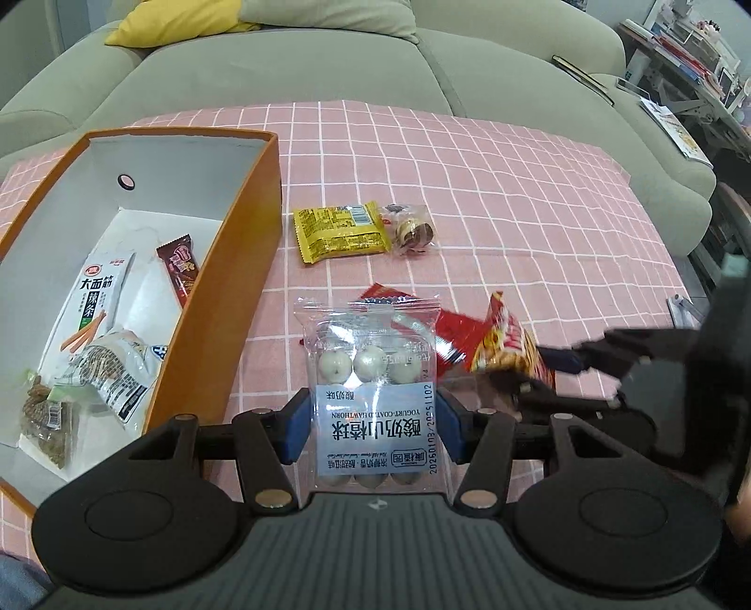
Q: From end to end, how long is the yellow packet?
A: 8 centimetres
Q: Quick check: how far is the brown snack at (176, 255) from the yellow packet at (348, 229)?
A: 16 centimetres
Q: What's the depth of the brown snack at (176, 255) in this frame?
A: 28 centimetres
